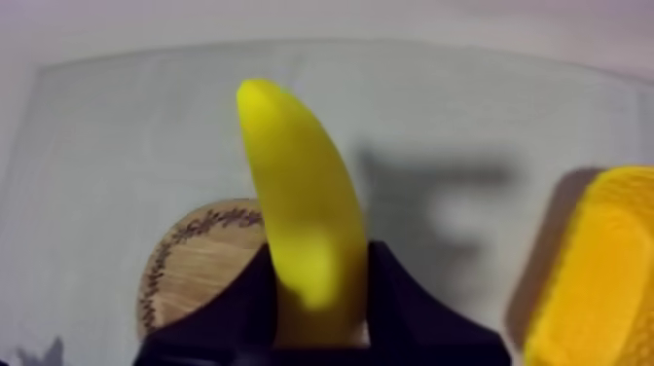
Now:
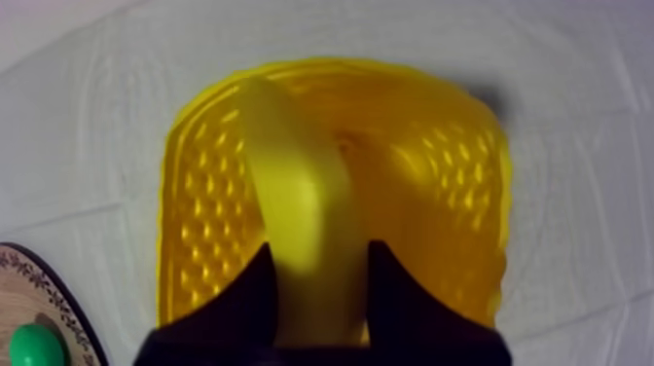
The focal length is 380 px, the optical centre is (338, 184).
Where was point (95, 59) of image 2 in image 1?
[438, 82]
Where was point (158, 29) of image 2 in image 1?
[502, 85]
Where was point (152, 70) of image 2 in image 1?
[496, 116]
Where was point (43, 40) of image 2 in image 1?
[371, 37]
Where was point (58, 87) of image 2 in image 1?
[390, 88]
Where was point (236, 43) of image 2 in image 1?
[564, 125]
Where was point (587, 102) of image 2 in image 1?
out of view
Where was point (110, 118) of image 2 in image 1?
[450, 139]
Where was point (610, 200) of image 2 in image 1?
out of view
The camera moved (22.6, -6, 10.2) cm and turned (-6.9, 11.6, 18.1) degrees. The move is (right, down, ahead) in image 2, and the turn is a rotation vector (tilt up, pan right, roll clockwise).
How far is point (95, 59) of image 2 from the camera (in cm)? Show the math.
Match in image 1: (438, 82)
Lens distortion: too large to triangulate
Estimated depth ≈ 30.8 cm
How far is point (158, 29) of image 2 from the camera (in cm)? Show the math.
Match in image 1: (502, 85)
Lens distortion: too large to triangulate
Estimated depth ≈ 30.4 cm
